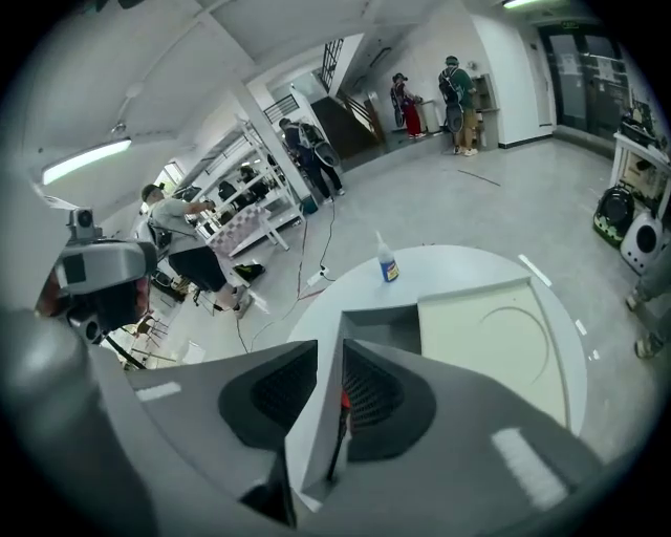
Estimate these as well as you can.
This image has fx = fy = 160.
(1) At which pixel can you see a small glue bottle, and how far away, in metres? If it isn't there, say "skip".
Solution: (387, 263), 0.26 m
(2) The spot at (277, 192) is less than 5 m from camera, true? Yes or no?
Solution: Yes
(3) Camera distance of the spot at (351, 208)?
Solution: Around 2.22 m.
